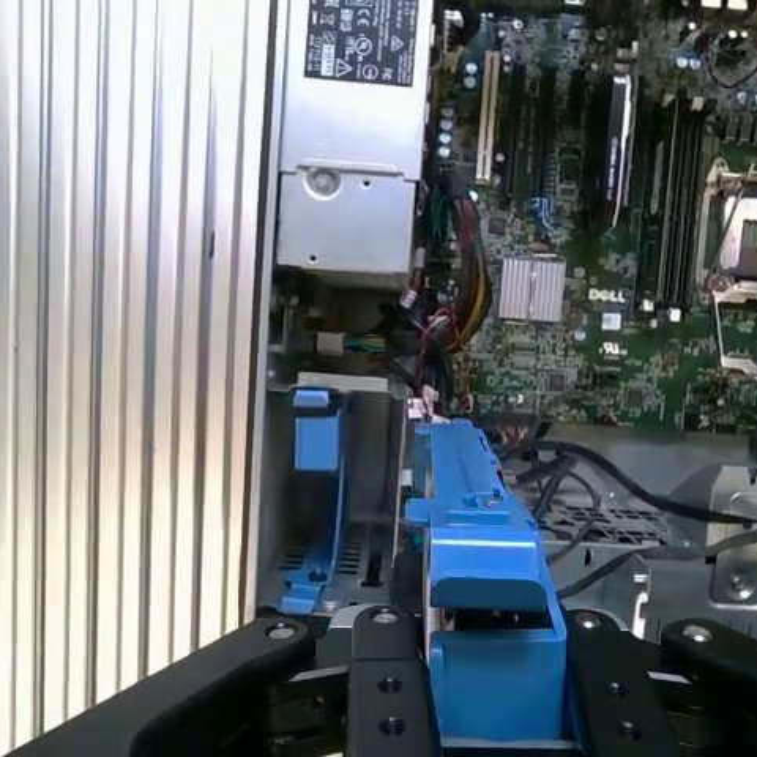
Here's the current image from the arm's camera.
[request] Shifting my gaze from the blue bracket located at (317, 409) to the square silver processor chip located at (532, 290) in this shot, do my eyes move right or left?
[reply] right
[request] To find the square silver processor chip located at (532, 290) in a copy of this photo flipped top-to-bottom, should you look on the right or left?
[reply] right
